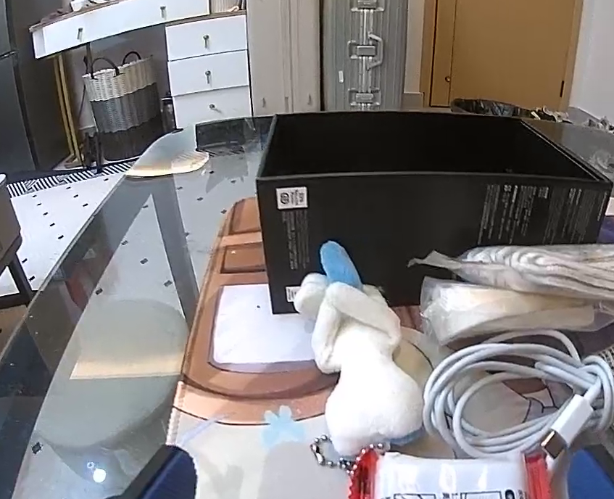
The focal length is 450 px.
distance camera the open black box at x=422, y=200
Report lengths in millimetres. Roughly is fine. 196 millimetres
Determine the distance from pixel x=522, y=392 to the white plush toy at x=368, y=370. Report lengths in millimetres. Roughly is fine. 73 millimetres
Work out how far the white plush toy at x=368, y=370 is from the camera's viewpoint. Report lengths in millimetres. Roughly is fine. 164 millimetres
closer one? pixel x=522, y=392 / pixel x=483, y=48 pixel x=522, y=392
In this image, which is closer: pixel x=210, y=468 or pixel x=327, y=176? pixel x=210, y=468
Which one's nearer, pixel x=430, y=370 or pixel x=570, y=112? pixel x=430, y=370
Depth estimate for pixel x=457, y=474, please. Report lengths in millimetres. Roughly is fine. 118 millimetres
